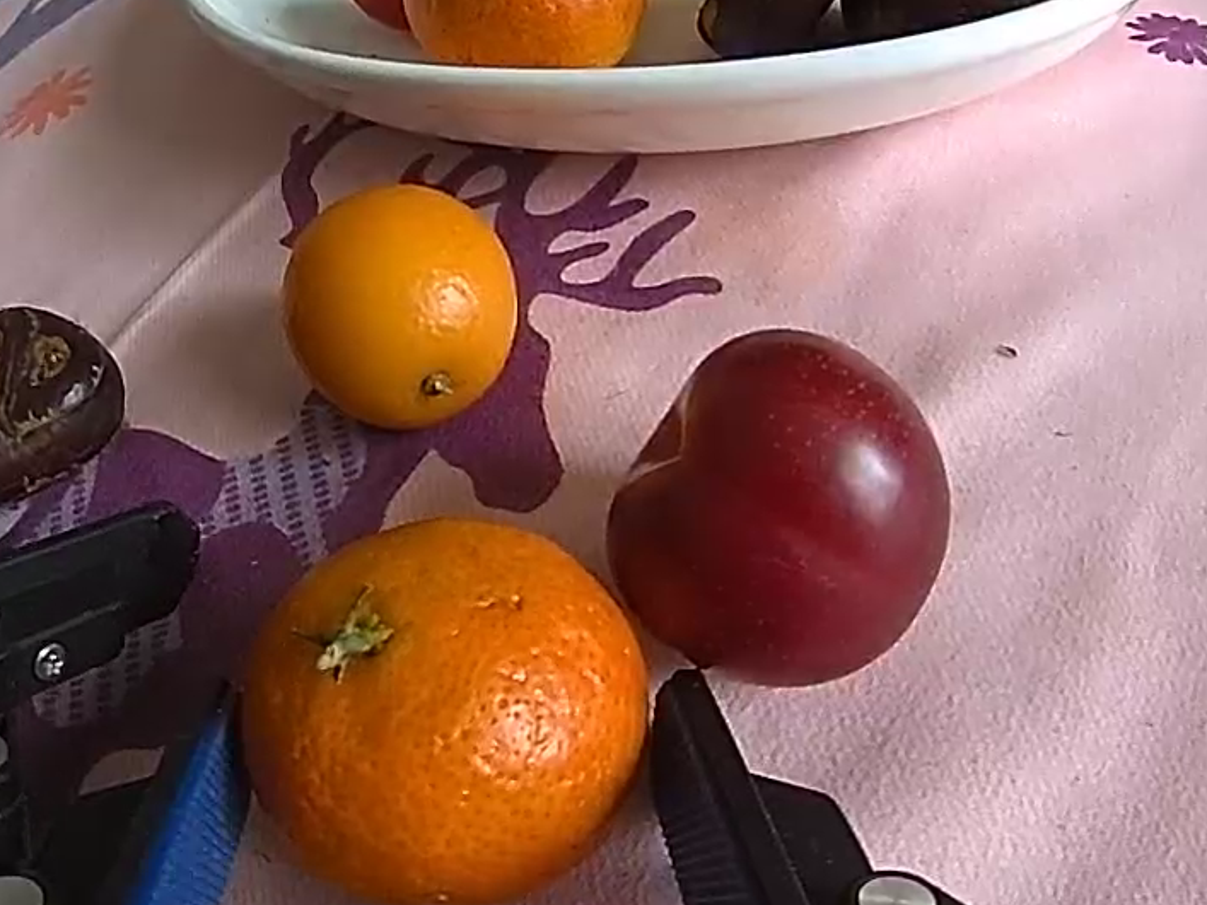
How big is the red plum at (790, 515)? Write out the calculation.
Physical size ≈ 3.9 cm
Edge pixels: (696, 663), (883, 371)
Apparent size = √((883 − 696)² + (663 − 371)²) = 347 px
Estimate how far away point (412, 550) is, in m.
0.110
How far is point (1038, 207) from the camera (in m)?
0.167
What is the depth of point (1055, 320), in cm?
15.0
